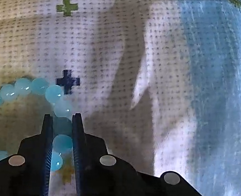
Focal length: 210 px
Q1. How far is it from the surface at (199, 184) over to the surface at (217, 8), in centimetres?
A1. 12.7

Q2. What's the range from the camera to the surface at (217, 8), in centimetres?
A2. 14.3

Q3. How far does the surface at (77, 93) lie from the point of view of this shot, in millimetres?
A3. 125

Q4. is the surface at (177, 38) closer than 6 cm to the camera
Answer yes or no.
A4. no

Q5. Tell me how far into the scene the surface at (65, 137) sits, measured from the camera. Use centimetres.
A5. 11.6

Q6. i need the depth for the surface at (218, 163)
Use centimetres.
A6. 12.1

